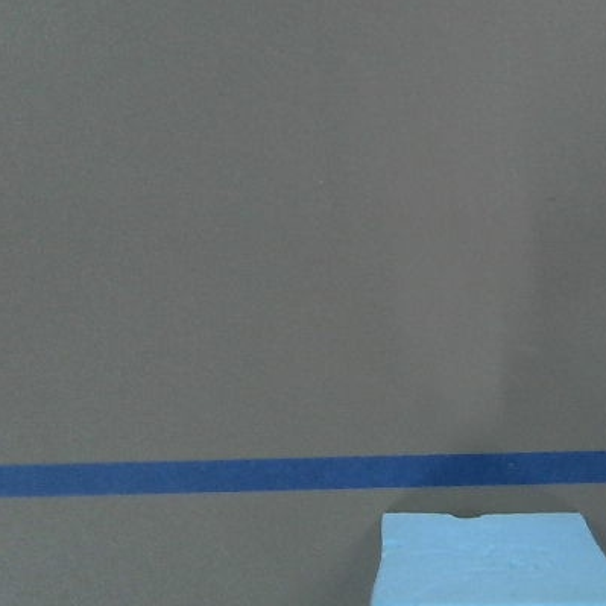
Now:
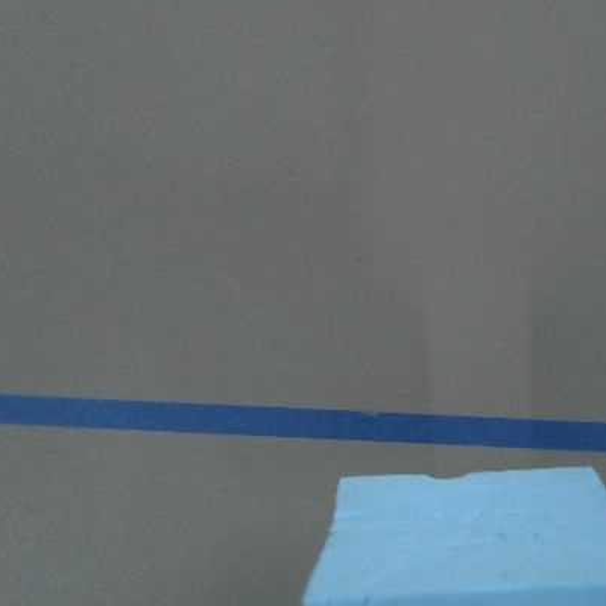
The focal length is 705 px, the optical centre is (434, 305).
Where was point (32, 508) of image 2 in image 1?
[291, 579]
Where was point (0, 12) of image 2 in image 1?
[236, 46]
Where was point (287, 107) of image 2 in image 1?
[550, 127]
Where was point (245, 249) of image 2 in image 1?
[511, 283]
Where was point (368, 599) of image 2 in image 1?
moved
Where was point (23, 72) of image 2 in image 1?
[264, 108]
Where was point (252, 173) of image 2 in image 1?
[516, 201]
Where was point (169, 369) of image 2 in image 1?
[434, 418]
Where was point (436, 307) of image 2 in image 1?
out of view
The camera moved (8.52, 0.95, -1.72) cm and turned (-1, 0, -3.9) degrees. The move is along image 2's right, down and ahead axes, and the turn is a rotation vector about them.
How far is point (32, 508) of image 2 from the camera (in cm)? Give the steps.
In image 1: (291, 579)
Lens distortion: small
Corrected for the turn = (291, 579) rotated by (1, 0, 3.9) degrees = (274, 555)
Parallax in x = 274 - 32 = 242 px
Pixels from centre = 274 - 434 = -160 px
Depth = (focal length * move right - pixels from centre * move ahead) / parallax = (705 * 8.52 - (-160) * (-1.72)) / 242 = (6006.6 - 275.2) / 242 = 5731.4 / 242 = 23.7 cm
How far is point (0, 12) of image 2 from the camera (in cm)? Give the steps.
In image 1: (236, 46)
Lens distortion: small
Corrected for the turn = (236, 46) rotated by (1, 0, 3.9) degrees = (253, 19)
Parallax in x = 253 - 0 = 253 px
Pixels from centre = 253 - 434 = -181 px
Depth = (focal length * move right - pixels from centre * move ahead) / parallax = (705 * 8.52 - (-181) * (-1.72)) / 253 = (6006.6 - 311.32) / 253 = 5695.28 / 253 = 22.5 cm
